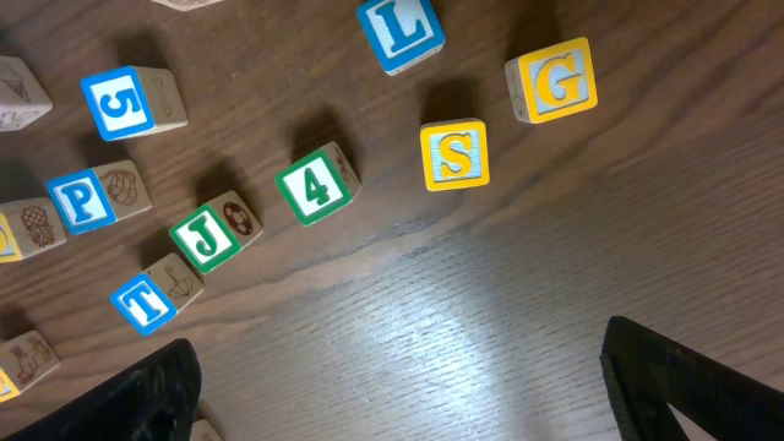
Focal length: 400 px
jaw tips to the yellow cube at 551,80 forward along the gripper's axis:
11.0 centimetres
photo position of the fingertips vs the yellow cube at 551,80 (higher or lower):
Lower
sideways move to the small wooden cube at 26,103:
Left 19.2 centimetres
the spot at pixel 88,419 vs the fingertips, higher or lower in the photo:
Lower
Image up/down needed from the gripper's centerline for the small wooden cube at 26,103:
Up
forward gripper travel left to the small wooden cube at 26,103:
14.2 centimetres
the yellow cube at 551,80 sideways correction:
Right 7.1 centimetres
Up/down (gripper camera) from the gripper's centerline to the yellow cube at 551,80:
Up
